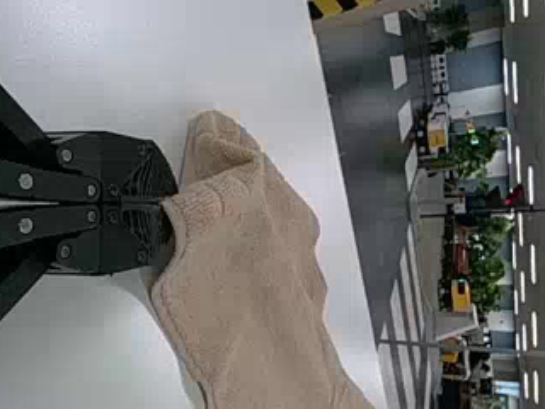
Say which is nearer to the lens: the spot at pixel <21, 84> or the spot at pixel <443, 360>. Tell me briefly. The spot at pixel <21, 84> is nearer the lens.
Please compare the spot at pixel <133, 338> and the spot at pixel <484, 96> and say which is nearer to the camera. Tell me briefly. The spot at pixel <133, 338>, it seems.
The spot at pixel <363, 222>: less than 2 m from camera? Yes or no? no
